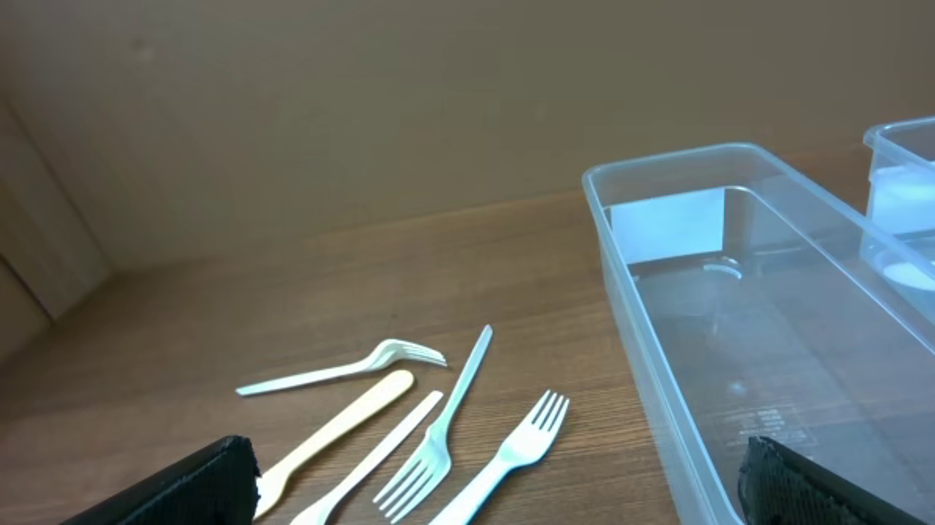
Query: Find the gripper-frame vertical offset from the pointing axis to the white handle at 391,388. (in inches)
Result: Down: 6.1 in
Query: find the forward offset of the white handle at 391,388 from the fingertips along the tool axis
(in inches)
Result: 8.7 in
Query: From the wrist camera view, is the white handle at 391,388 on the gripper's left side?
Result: Yes
